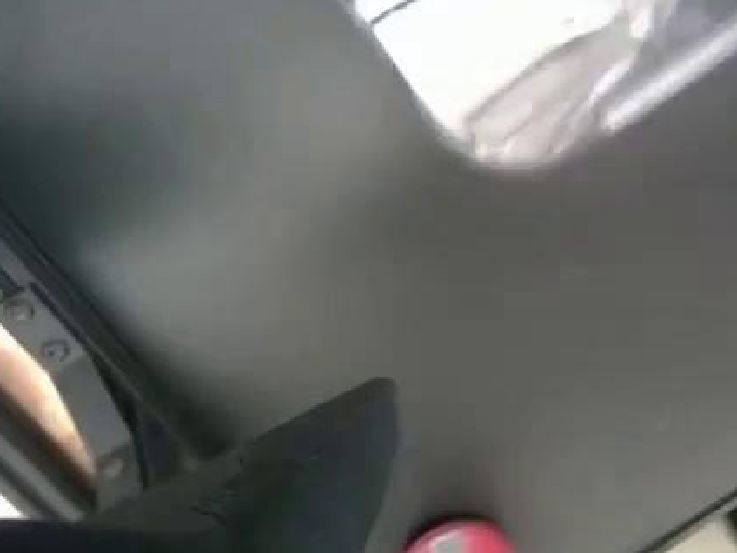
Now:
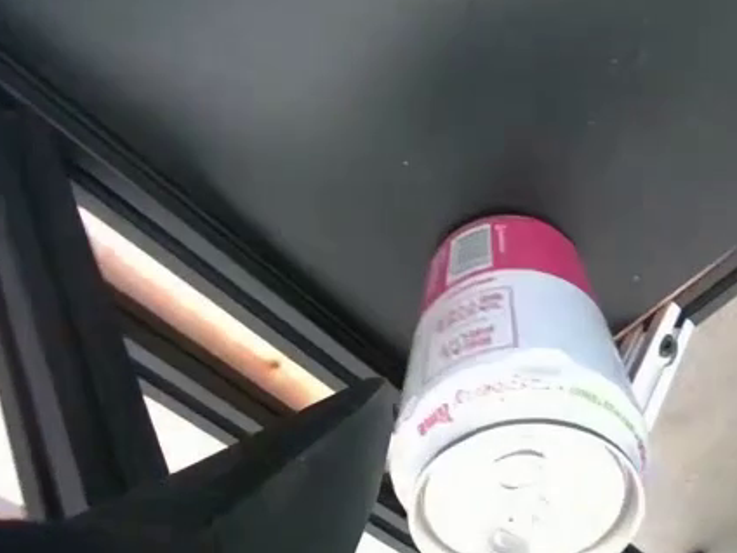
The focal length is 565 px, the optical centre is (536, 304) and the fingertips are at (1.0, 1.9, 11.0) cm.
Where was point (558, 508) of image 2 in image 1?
out of view
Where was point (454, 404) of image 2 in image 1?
out of view
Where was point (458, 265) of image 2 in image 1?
out of view
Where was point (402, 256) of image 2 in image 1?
[379, 536]
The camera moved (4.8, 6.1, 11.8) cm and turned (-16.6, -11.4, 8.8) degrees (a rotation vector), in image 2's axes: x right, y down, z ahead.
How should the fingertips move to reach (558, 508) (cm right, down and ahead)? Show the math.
In image 1: out of view, so can't triangulate
Depth: about 14.4 cm
Right of the camera = (x - centre x) * depth / focal length = (558 - 536) * 14.4 / 565 = 0.6 cm
Down from the camera = (y - centre y) * depth / focal length = (508 - 304) * 14.4 / 565 = 5.2 cm
Offset = (right, down, depth) - fingertips = (0.6, 5.2, 14.4) - (1.0, 1.9, 11.0) = (-0.4, 3.3, 3.4) cm
Between the fingers? no
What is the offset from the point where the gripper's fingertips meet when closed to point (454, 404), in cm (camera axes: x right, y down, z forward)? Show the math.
In image 1: out of view, so can't triangulate
Depth: about 13.6 cm
Right of the camera = (x - centre x) * depth / focal length = (454 - 536) * 13.6 / 565 = -2.0 cm
Down from the camera = (y - centre y) * depth / focal length = (404 - 304) * 13.6 / 565 = 2.4 cm
Offset = (right, down, depth) - fingertips = (-2.0, 2.4, 13.6) - (1.0, 1.9, 11.0) = (-3.0, 0.5, 2.6) cm
Between the fingers? no
